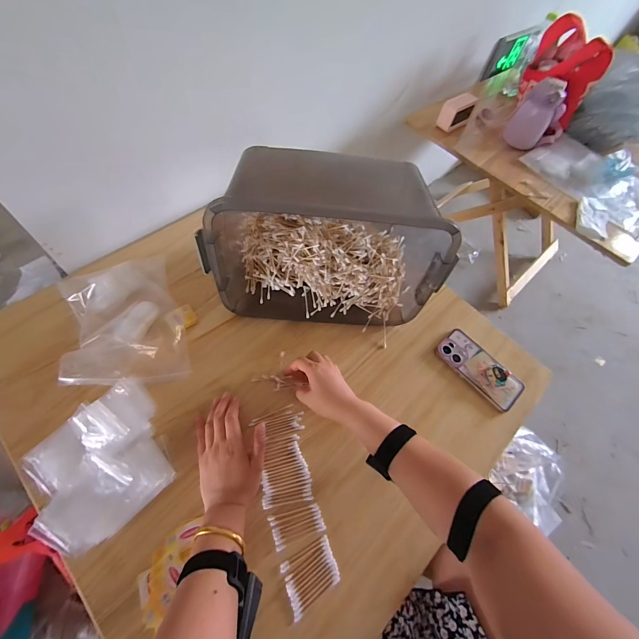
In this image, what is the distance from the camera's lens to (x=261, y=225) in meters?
0.589

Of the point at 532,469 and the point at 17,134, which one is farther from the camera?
the point at 532,469

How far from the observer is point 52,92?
51.9cm

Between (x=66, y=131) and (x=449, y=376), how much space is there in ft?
2.683

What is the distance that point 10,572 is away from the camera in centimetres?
61.9

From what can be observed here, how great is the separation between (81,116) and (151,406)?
54.0cm

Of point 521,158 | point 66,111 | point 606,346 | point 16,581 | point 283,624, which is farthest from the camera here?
point 606,346

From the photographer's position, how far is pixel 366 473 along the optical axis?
47.4 cm

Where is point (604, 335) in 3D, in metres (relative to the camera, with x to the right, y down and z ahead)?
(1.266, 0.070, 1.385)

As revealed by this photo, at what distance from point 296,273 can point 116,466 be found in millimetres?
421

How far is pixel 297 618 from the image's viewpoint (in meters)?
0.402

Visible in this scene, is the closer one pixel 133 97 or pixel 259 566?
pixel 259 566

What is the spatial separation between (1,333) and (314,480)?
56.1 centimetres

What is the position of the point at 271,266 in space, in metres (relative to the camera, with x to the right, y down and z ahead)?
(-0.092, -0.102, 0.601)

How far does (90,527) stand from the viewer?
41.6 cm

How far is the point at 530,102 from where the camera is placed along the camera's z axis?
973 mm

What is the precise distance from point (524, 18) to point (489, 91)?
2.247ft

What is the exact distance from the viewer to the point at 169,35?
646 millimetres

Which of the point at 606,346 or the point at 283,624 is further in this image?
the point at 606,346

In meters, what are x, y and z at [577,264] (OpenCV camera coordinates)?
(1.328, -0.283, 1.603)

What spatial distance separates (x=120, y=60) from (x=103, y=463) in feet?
2.383

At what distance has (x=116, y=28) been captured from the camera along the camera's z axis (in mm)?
580

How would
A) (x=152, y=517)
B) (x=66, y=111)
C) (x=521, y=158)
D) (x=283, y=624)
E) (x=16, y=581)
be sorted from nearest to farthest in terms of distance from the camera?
(x=283, y=624) → (x=152, y=517) → (x=66, y=111) → (x=16, y=581) → (x=521, y=158)
